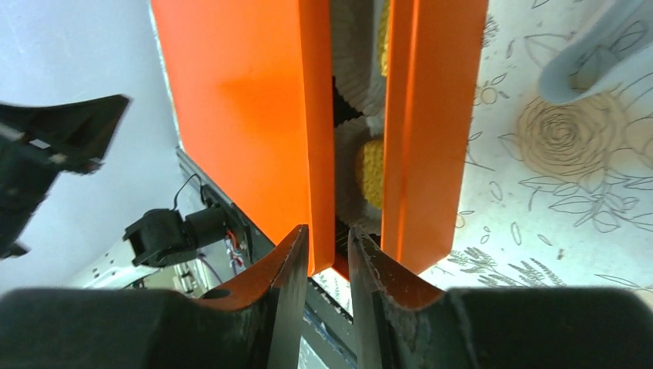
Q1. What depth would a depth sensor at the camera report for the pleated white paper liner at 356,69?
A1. 8.0 in

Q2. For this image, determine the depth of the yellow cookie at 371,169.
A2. 8.7 in

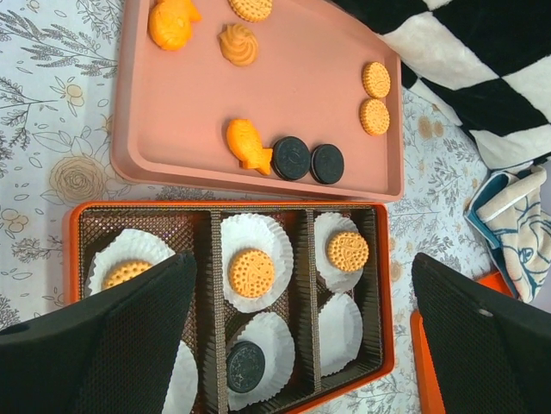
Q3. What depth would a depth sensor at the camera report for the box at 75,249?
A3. 10.4 in

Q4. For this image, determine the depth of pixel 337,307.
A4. 17.1 in

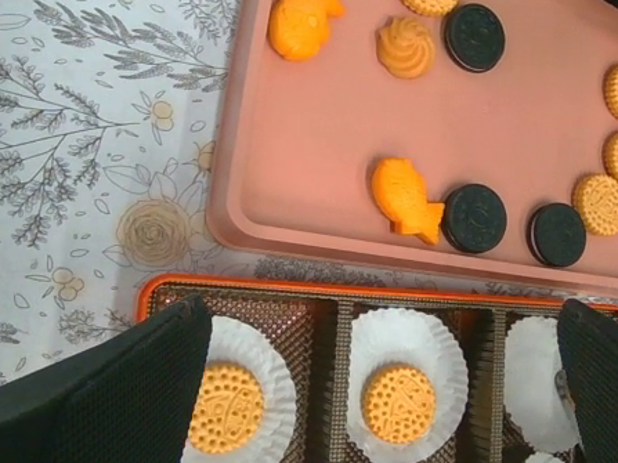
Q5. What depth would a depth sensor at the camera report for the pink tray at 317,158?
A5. 14.4 in

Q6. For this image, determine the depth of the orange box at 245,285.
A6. 11.9 in

